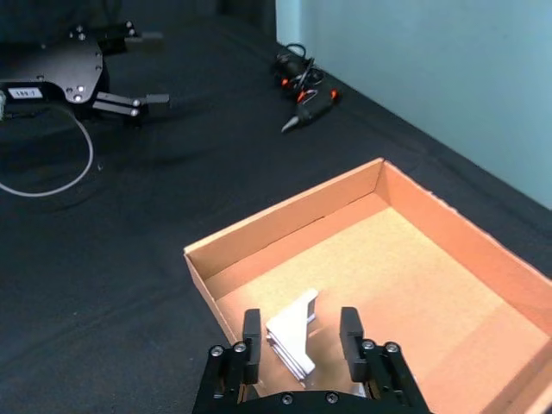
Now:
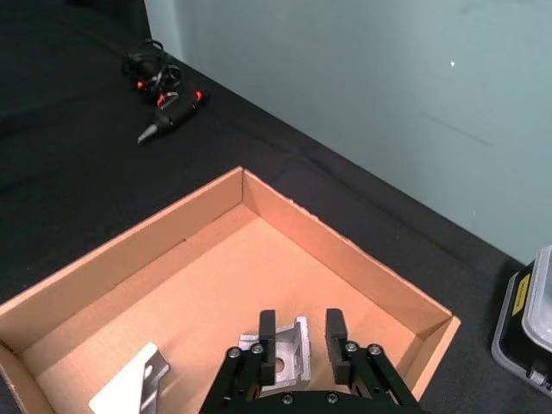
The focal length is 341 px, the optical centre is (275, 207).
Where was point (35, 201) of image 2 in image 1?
[202, 170]
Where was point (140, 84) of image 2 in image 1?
[284, 81]
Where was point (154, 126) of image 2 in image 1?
[296, 118]
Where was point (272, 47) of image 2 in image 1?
[393, 54]
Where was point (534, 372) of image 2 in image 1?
out of view
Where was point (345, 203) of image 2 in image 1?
[474, 204]
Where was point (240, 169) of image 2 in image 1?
[380, 160]
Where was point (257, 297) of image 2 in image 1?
[390, 275]
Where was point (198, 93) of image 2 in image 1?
[333, 92]
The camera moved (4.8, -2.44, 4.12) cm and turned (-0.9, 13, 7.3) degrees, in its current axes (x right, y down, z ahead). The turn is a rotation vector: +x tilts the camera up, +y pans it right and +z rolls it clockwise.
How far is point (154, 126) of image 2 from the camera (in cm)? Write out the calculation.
Match in image 1: (296, 118)
Lens distortion: small
With the camera's turn undone = (296, 118) rotated by (0.9, -13, -7.3) degrees = (206, 114)
Disparity in x = 206 - 154 = 52 px
Pixels from centre = 206 - 275 = -69 px
Depth = (focal length × move right - pixels from centre × move ahead) / disparity = (341 × 4.8 - (-69) × 4.12) / 52 = (1636.8 - (-284.28)) / 52 = 1921.08 / 52 = 36.9 cm
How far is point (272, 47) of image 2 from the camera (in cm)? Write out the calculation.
Match in image 1: (393, 54)
Lens distortion: small
With the camera's turn undone = (393, 54) rotated by (0.9, -13, -7.3) degrees = (293, 46)
Disparity in x = 293 - 272 = 21 px
Pixels from centre = 293 - 275 = 18 px
Depth = (focal length × move right - pixels from centre × move ahead) / disparity = (341 × 4.8 - 18 × 4.12) / 21 = (1636.8 - 74.16) / 21 = 1562.64 / 21 = 74.4 cm
